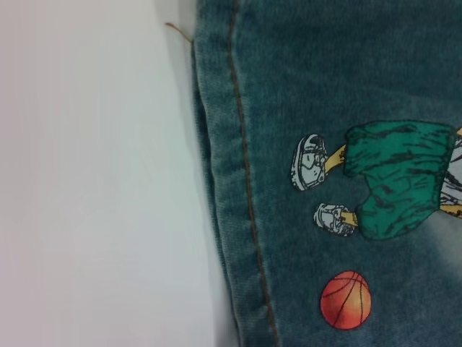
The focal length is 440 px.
The real width of the basketball at (x=346, y=299) is roughly 27 mm.
The range from the camera to the basketball at (x=346, y=299) is 204 mm.
The basketball at (x=346, y=299) and the shorts at (x=242, y=181) are 76 mm apart.
